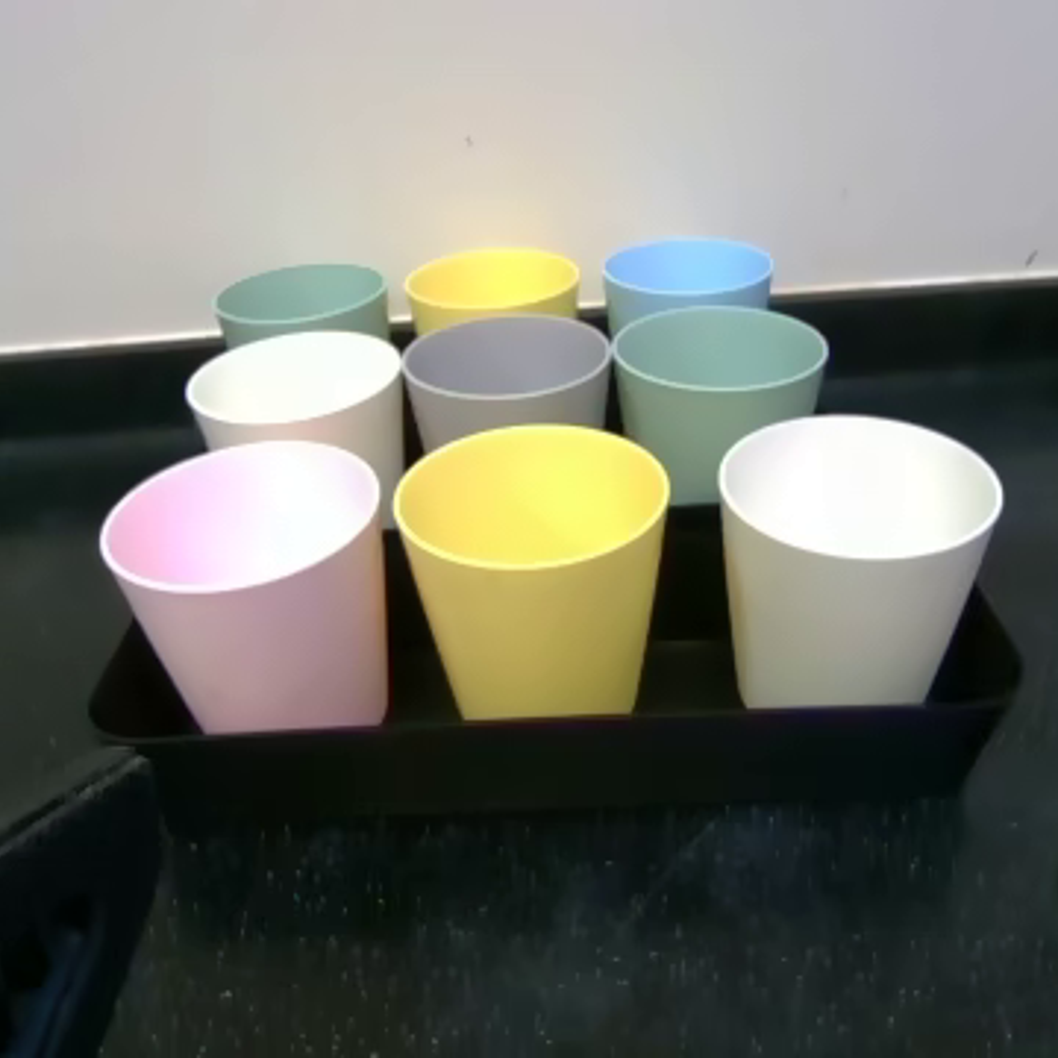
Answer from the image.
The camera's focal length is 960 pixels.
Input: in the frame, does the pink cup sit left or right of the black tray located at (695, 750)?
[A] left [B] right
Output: A
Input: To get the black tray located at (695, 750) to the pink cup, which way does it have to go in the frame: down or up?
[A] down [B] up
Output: B
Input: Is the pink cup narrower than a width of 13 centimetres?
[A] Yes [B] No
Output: A
